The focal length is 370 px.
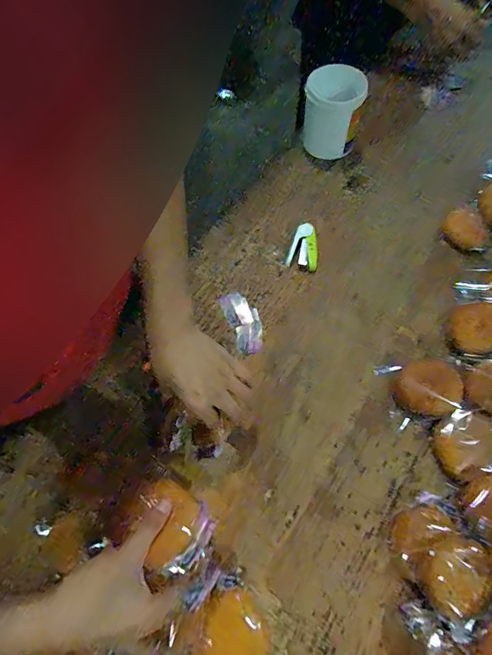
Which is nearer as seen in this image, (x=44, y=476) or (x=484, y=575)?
(x=44, y=476)

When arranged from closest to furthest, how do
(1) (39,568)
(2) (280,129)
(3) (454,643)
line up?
(1) (39,568)
(3) (454,643)
(2) (280,129)

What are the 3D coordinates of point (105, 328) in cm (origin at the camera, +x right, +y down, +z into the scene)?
(-15.2, 0.0, 41.5)

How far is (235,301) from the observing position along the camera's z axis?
2.020 ft

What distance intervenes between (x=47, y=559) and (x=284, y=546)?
0.273m

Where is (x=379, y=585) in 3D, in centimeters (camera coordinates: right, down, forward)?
(16.3, 31.2, 47.0)

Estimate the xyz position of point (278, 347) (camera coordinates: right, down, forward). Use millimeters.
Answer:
(52, 30, 597)

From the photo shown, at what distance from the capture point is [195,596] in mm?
408

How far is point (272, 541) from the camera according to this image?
500mm

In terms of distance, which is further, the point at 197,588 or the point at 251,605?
the point at 251,605

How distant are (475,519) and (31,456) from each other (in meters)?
0.516

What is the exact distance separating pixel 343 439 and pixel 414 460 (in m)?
0.099

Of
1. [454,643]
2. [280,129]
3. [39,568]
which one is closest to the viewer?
[39,568]

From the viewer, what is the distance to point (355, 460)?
526 mm

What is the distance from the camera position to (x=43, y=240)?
1.287 ft

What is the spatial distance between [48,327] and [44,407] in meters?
0.085

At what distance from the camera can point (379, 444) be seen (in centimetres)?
53.1

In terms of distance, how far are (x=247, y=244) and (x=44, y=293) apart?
1.147ft

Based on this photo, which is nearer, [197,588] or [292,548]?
[197,588]

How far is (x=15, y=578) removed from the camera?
1.186 feet

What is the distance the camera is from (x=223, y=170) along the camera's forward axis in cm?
64.2

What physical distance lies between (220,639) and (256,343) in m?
0.367

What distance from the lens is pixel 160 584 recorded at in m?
0.371
